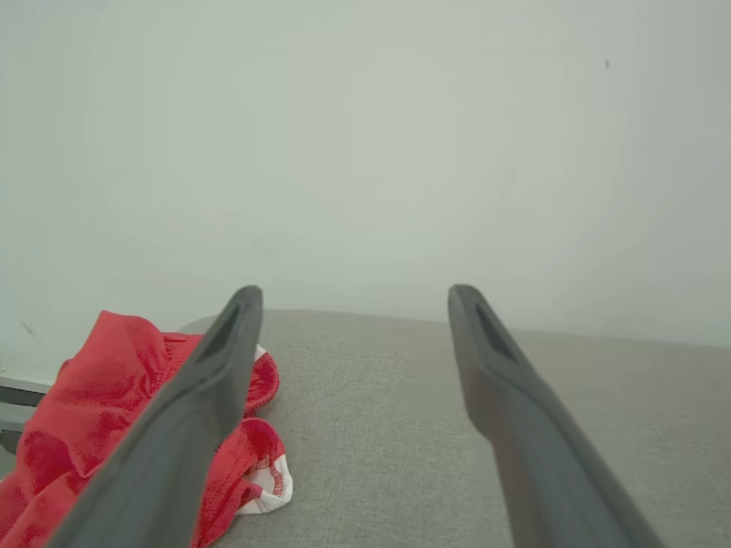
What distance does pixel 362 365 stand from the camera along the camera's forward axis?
376 mm

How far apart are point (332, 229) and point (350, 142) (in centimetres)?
11.4

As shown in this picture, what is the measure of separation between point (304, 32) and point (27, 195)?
1.643ft

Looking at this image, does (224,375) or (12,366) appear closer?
(224,375)

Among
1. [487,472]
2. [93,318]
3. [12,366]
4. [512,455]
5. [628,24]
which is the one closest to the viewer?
[512,455]

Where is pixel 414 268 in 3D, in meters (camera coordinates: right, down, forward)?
(0.065, -0.007, 0.598)

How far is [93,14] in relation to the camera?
559 millimetres

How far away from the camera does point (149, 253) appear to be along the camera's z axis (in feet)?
2.185

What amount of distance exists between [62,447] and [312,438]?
0.147 metres

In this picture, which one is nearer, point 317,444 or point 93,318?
point 317,444

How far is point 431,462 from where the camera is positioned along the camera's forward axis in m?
0.276

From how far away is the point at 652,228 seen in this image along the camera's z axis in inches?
20.73

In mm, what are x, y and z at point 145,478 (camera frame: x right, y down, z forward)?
(-31, 28, 60)

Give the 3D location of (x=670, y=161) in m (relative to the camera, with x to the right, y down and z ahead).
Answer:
(0.334, -0.124, 0.499)

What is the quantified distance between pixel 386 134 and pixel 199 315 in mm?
391

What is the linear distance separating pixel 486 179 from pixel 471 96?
9.5cm

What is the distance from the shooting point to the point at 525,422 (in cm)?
7.2

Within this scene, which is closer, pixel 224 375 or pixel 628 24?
pixel 224 375

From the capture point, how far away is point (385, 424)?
307 millimetres

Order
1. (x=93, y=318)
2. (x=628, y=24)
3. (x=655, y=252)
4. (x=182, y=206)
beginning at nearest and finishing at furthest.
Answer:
(x=628, y=24) → (x=655, y=252) → (x=182, y=206) → (x=93, y=318)

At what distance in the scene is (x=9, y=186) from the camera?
0.674 meters

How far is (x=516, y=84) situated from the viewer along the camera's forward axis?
50.3 centimetres

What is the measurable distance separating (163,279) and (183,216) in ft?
0.365
